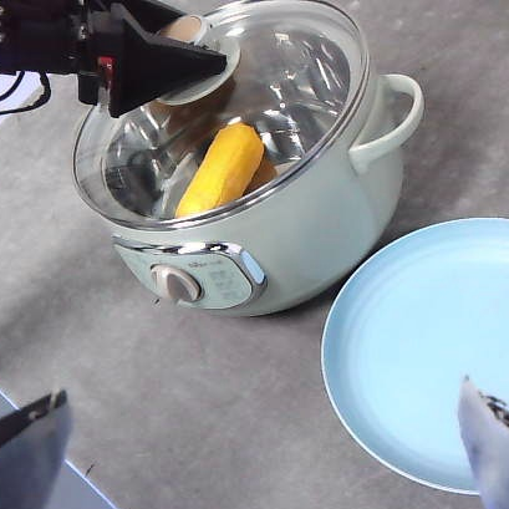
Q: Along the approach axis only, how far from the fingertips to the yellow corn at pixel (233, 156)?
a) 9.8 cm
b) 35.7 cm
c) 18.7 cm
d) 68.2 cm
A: b
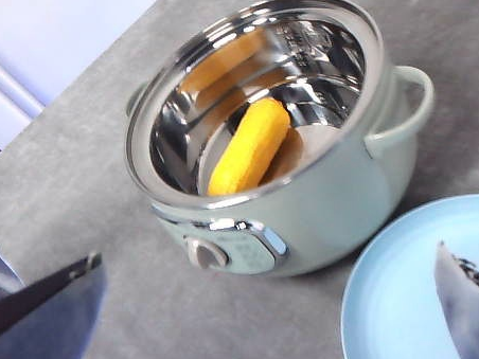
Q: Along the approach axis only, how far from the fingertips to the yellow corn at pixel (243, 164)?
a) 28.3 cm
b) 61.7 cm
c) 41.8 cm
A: a
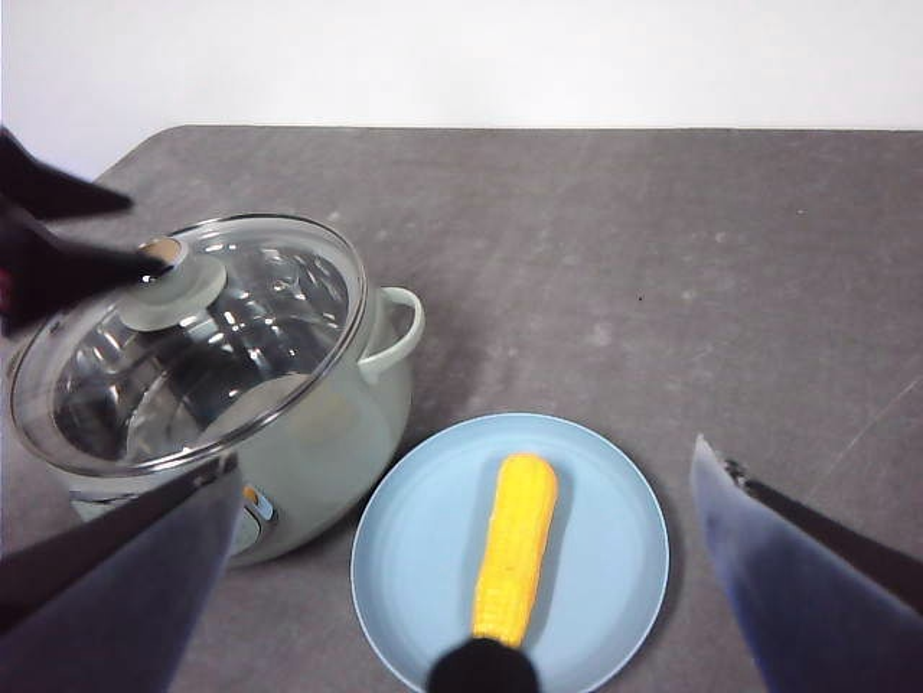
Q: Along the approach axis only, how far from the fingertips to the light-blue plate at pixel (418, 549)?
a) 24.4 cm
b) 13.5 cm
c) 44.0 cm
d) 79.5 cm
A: a
